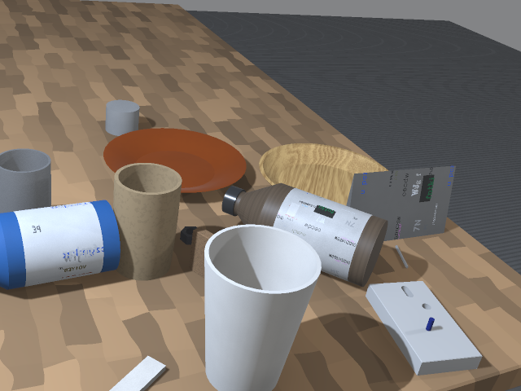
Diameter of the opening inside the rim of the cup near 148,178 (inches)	2.1 inches
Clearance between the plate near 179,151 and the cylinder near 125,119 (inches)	0.9 inches
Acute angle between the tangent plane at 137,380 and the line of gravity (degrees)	90°
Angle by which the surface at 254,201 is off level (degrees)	53°
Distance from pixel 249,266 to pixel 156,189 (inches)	5.8 inches
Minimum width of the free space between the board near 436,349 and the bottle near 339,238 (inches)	0.2 inches
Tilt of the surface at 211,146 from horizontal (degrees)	23°
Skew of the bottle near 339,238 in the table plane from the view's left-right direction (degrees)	25°
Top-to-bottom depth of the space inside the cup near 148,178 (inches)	3.6 inches
